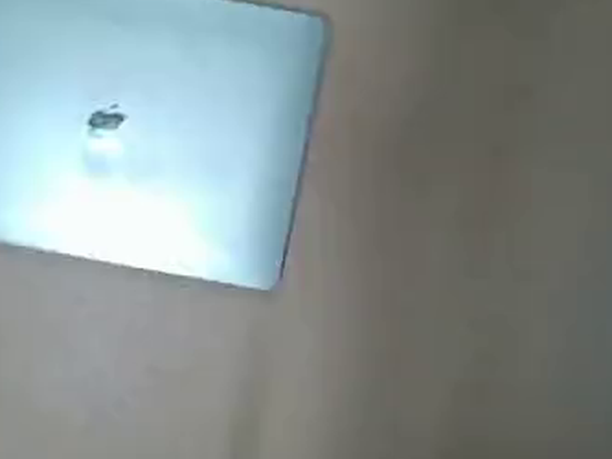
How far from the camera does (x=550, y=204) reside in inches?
23.53

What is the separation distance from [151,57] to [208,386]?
26.9 cm

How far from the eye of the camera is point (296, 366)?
595 millimetres

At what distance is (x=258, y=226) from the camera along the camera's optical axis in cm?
56.3

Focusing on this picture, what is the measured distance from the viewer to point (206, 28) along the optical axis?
52.7cm

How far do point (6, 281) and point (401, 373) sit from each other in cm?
33.3

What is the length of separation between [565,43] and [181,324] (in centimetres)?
37.2

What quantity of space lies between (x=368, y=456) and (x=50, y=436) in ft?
0.890

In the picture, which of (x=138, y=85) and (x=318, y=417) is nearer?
(x=138, y=85)

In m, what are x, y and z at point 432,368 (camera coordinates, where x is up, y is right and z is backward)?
(-0.117, 0.104, -0.610)

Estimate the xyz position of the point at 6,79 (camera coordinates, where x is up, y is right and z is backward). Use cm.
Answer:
(11.2, -22.4, -51.4)

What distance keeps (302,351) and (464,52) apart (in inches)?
10.61

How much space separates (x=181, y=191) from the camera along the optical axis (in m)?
0.547

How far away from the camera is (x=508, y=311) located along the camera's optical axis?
24.01 inches

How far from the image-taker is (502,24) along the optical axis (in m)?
0.565

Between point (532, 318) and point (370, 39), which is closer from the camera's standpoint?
point (370, 39)

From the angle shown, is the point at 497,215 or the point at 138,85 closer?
the point at 138,85

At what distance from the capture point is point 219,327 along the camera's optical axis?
580mm

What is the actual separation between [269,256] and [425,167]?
0.466 ft

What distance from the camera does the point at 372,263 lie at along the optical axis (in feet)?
1.931

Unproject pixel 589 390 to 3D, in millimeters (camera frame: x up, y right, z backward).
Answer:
(-137, 238, -630)
